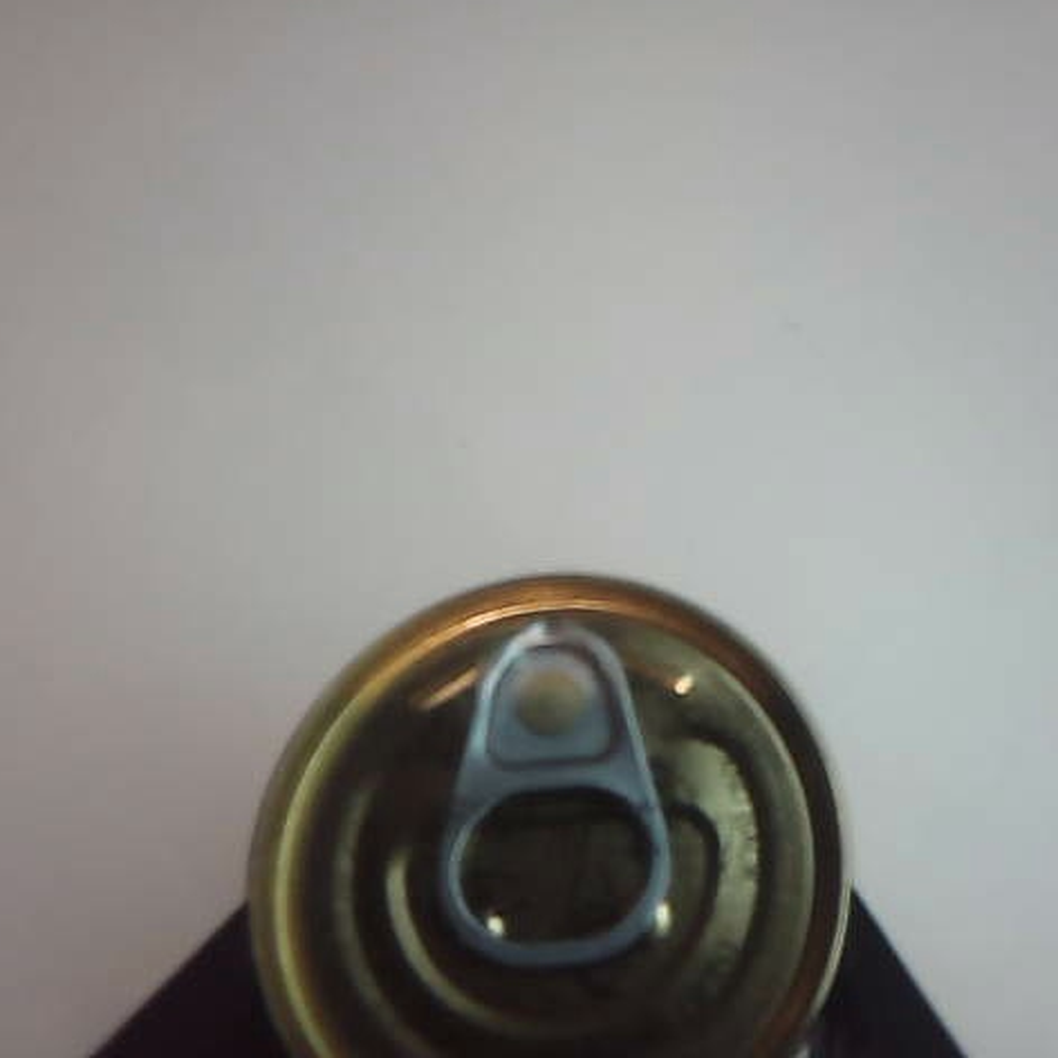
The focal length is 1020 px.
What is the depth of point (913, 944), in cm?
17.4
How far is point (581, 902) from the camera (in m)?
0.092
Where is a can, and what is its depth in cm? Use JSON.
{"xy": [548, 834], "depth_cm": 9.5}
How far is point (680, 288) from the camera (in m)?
0.255
